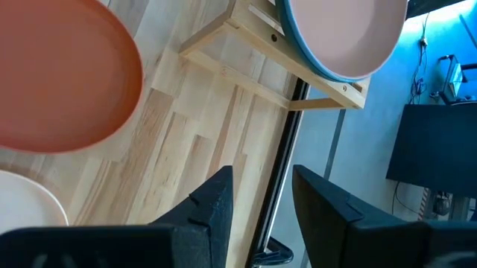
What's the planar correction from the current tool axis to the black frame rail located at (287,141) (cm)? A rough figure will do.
8 centimetres to the right; 14 centimetres down
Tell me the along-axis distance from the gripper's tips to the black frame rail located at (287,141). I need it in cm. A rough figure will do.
37 centimetres
